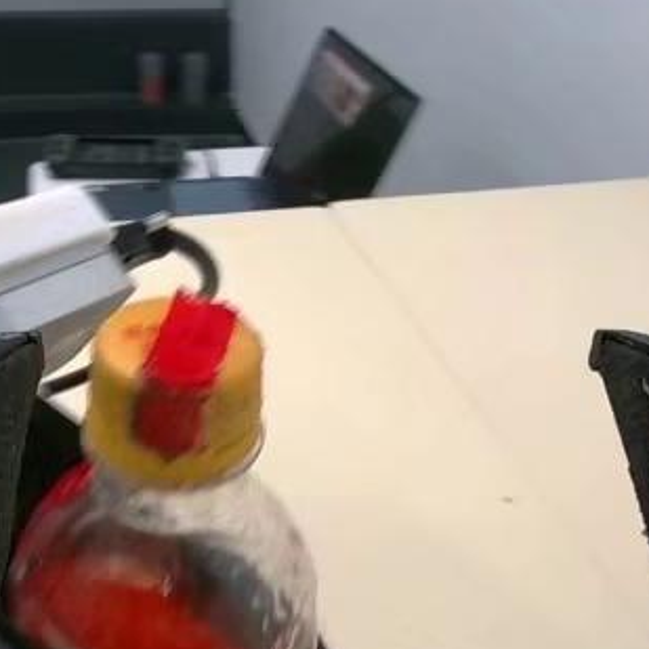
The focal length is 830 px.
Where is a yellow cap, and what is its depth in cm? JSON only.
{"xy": [213, 414], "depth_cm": 13.6}
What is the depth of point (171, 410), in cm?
13.5
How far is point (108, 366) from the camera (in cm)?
13.7
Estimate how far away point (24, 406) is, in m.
0.097
